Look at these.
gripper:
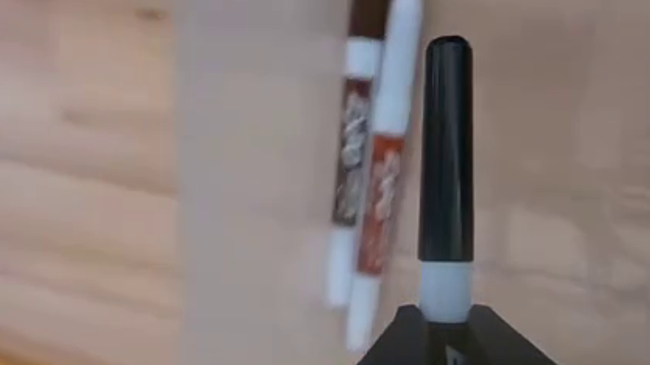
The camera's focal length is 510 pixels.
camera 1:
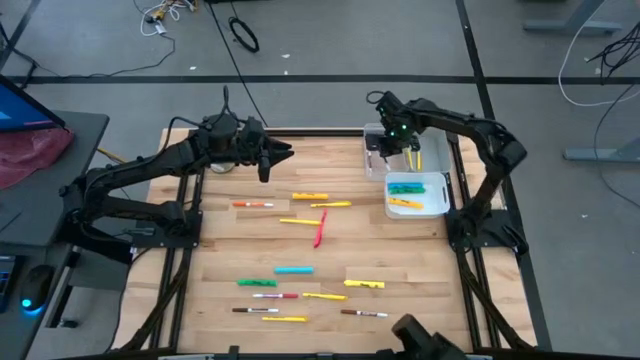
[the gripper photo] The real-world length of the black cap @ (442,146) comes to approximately 4.6 cm.
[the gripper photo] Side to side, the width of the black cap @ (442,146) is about 1.0 cm.
